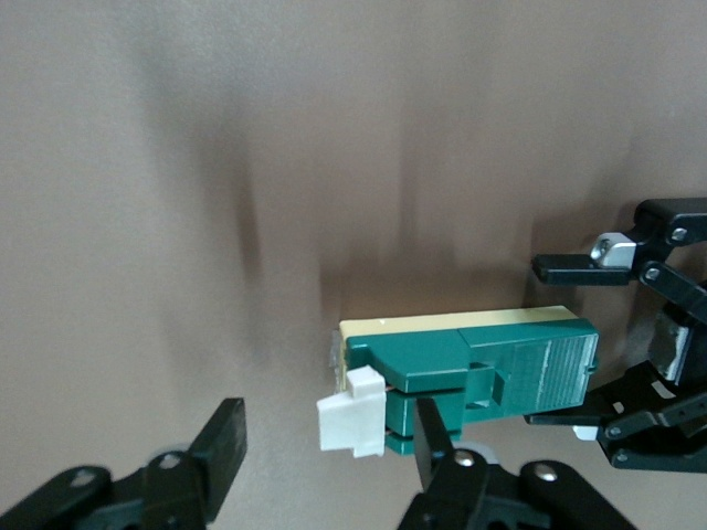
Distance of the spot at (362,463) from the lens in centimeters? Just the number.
23.9

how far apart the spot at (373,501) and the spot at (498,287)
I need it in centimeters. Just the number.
14.7

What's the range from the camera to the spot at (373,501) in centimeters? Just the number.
25.1

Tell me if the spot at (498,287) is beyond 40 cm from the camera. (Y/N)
N

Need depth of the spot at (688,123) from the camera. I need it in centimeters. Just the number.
19.9

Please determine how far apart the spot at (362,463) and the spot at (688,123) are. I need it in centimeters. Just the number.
23.8

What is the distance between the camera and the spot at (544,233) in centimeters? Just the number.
20.7

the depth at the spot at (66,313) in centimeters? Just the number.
18.4

